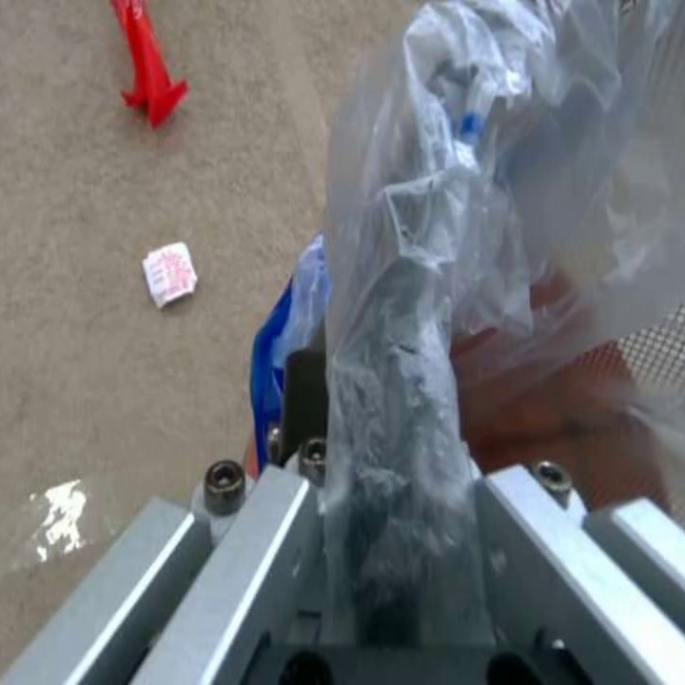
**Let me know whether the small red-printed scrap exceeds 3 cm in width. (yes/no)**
yes

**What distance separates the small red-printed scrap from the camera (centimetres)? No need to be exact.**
46 cm

